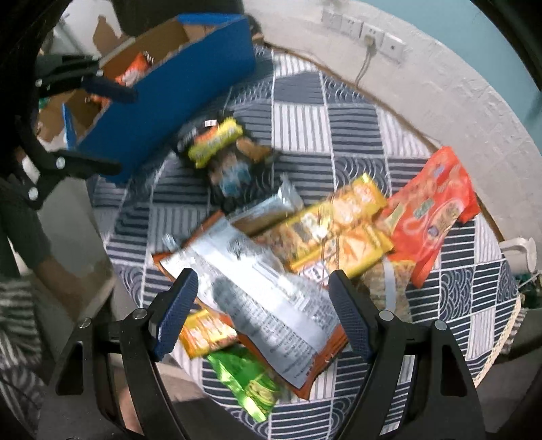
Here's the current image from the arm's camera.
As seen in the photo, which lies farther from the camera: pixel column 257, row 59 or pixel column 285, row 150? Pixel column 257, row 59
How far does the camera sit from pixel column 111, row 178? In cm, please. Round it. Roughly 23 cm
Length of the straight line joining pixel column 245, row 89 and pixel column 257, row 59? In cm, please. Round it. Roughly 9 cm
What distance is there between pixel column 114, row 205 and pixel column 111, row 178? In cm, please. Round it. Roughly 4 cm
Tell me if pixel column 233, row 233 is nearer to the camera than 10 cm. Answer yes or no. No
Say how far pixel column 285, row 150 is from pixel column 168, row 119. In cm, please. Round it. Roughly 17 cm
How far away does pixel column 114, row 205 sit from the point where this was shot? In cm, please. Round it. Roughly 25 cm
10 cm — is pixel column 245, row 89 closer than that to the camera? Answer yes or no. No
